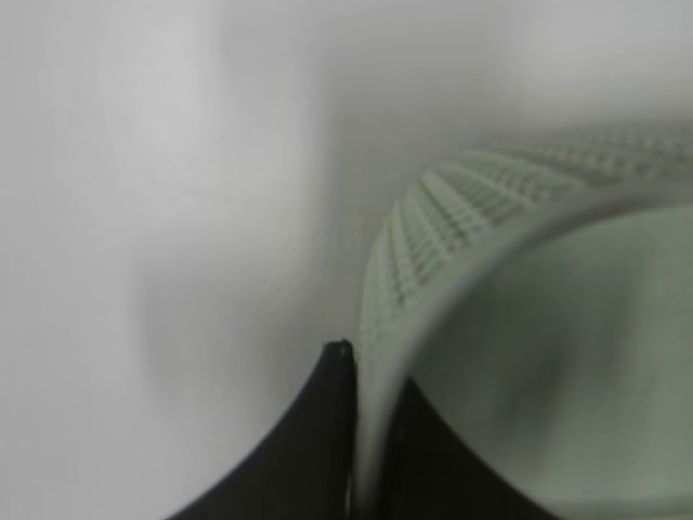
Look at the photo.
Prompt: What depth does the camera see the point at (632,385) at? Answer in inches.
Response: 6.1

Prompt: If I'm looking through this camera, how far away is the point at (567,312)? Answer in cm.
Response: 14.6

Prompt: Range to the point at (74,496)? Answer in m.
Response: 0.175

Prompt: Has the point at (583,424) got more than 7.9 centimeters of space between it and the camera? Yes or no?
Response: yes

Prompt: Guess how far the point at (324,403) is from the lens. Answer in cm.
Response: 9.0

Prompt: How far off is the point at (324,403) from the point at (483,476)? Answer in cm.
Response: 3.0

